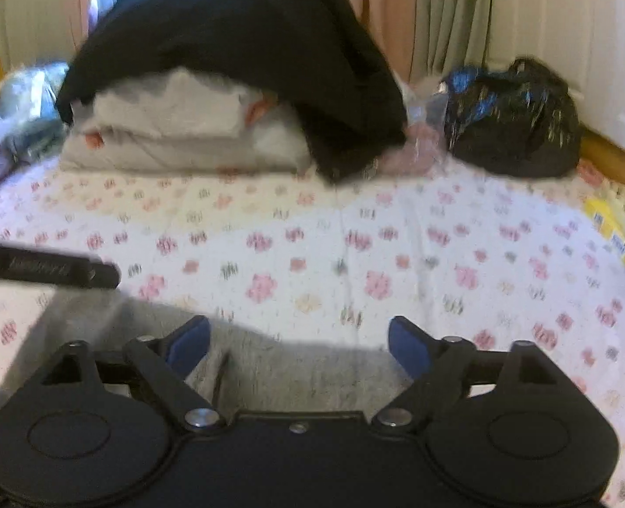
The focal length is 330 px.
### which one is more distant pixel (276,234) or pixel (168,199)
Pixel (168,199)

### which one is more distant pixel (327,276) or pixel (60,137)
Pixel (60,137)

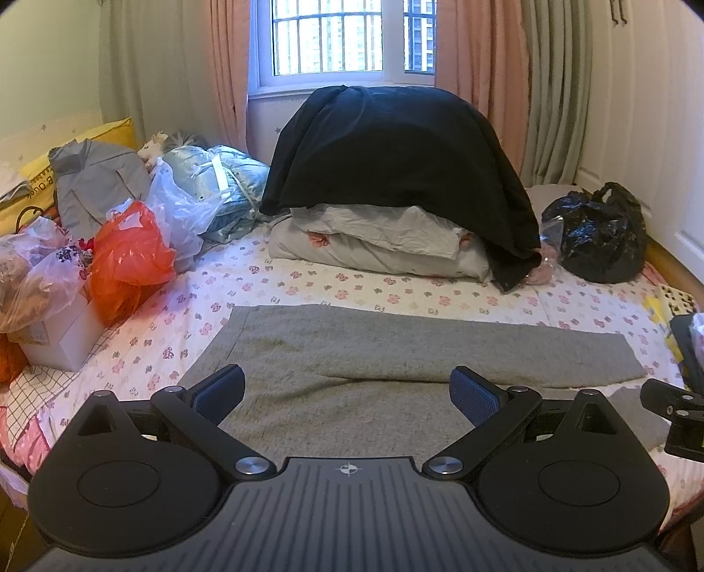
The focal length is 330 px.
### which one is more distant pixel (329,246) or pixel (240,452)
Pixel (329,246)

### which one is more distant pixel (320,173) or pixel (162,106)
Pixel (162,106)

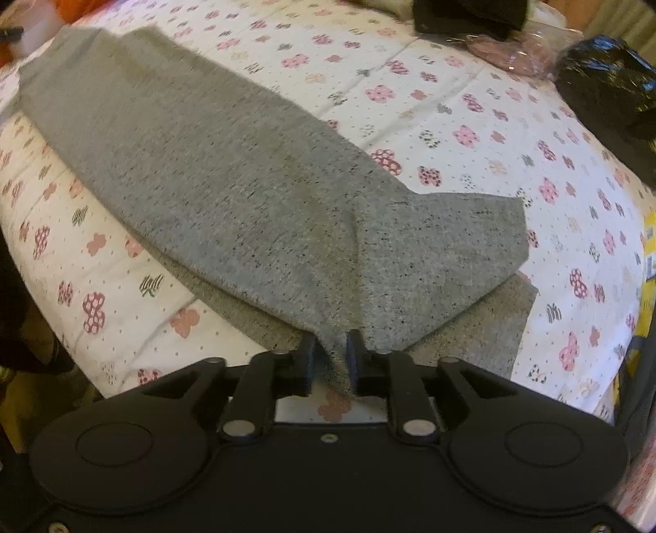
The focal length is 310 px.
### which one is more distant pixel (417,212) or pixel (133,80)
Pixel (133,80)

